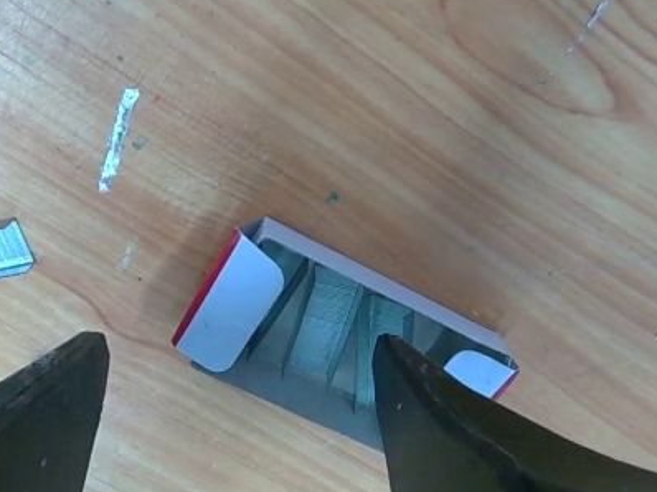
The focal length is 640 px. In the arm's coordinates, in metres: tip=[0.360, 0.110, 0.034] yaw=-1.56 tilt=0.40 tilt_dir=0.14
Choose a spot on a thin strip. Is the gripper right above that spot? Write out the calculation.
Thin strip: pixel (119, 137)
Where the gripper would land: (238, 349)
Error right in the picture: about -0.029 m
Error up in the picture: about 0.045 m
Picture right, in the arm's axes = (cos(yaw), sin(yaw)) = (cos(-1.56), sin(-1.56)) = (0.011, -1.000)
Picture up, in the arm's axes = (-sin(yaw), cos(yaw)) = (1.000, 0.011)
Move = error right * picture right + error up * picture up = -0.029 * (0.011, -1.000) + 0.045 * (1.000, 0.011) = (0.045, 0.029) m
New position = tip + move = (0.360, 0.110) + (0.045, 0.029) = (0.405, 0.139) m
Distance to move = sqrt(0.045^2 + 0.029^2) = 0.054 m
Lined up (within 0.02 m)? 0.054 >= 0.02, so no
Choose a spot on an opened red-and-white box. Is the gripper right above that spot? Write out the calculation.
Opened red-and-white box: pixel (357, 340)
Where the gripper would land: (238, 349)
Error right in the picture: about 0.028 m
Error up in the picture: about -0.003 m
Picture right, in the arm's axes = (cos(yaw), sin(yaw)) = (cos(-1.56), sin(-1.56)) = (0.011, -1.000)
Picture up, in the arm's axes = (-sin(yaw), cos(yaw)) = (1.000, 0.011)
Move = error right * picture right + error up * picture up = 0.028 * (0.011, -1.000) + (-0.003) * (1.000, 0.011) = (-0.003, -0.028) m
New position = tip + move = (0.360, 0.110) + (-0.003, -0.028) = (0.357, 0.082) m
Distance to move = sqrt((-0.003)^2 + (-0.028)^2) = 0.028 m
Lined up (within 0.02 m)? 0.028 >= 0.02, so no
